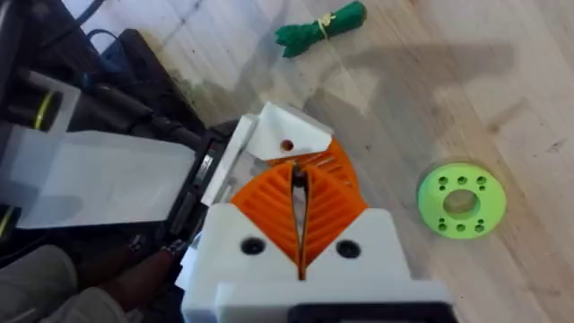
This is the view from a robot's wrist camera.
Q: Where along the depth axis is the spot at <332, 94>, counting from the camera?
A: 39.8 centimetres
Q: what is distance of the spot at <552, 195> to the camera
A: 36.3 centimetres
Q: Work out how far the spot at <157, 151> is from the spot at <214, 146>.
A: 3.8 centimetres
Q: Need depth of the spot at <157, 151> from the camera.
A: 21.2 centimetres
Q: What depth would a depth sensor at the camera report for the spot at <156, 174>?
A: 21.6 centimetres
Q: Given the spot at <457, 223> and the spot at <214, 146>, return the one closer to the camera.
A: the spot at <214, 146>
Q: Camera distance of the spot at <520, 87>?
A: 34.5 centimetres
